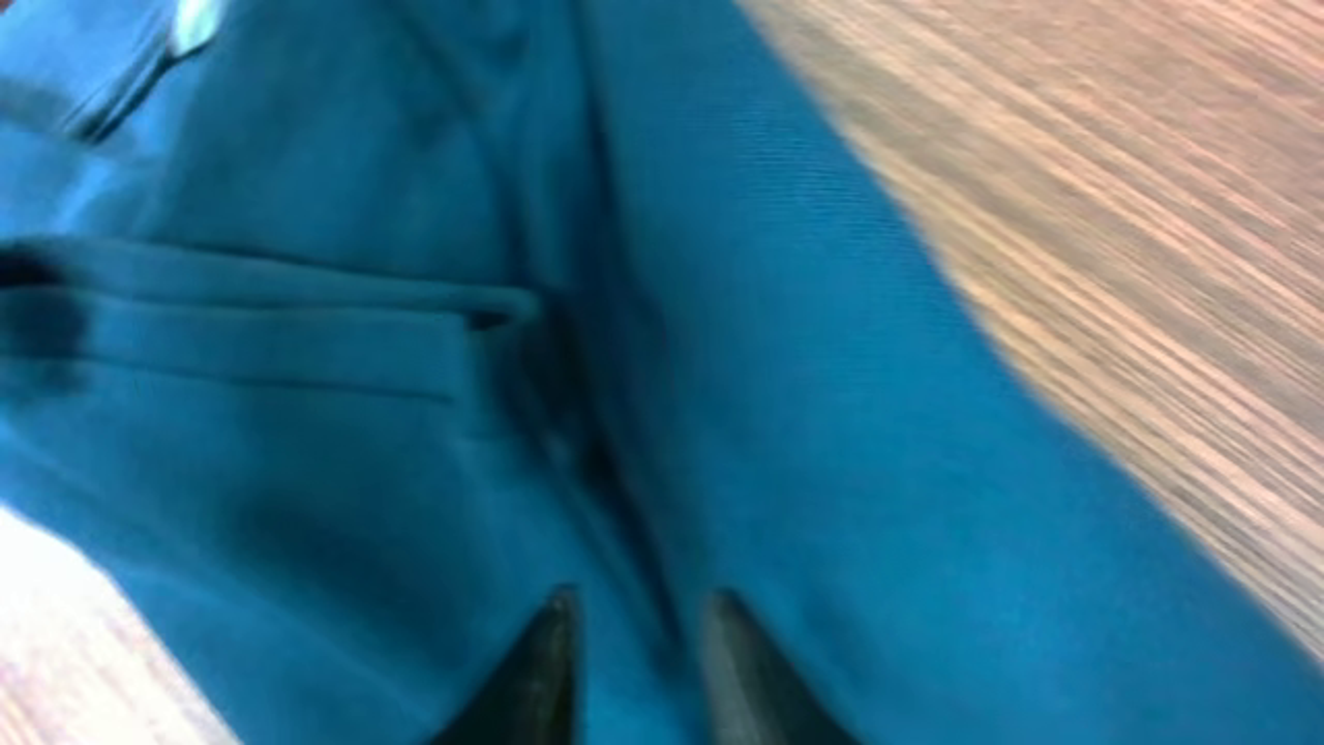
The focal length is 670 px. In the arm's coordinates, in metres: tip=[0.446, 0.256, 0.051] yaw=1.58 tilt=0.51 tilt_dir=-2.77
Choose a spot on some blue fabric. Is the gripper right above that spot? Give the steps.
Blue fabric: at (485, 321)
Going straight down, the gripper lands at: (701, 542)
Gap right in the picture ≈ -0.049 m
Gap up in the picture ≈ 0.047 m
Picture right, in the arm's axes = (cos(yaw), sin(yaw)) = (cos(1.58), sin(1.58)) = (-0.009, 1.000)
Picture up, in the arm's axes = (-sin(yaw), cos(yaw)) = (-1.000, -0.009)
Move = gap right × picture right + gap up × picture up = -0.049 × (-0.009, 1.000) + 0.047 × (-1.000, -0.009) = (-0.047, -0.049) m
Target = tip + move = (0.446, 0.256) + (-0.047, -0.049) = (0.399, 0.207) m
Distance to move = √((-0.047)² + (-0.049)²) = 0.068 m
Lined up (within 0.02 m)? 0.068 ≥ 0.02, so no
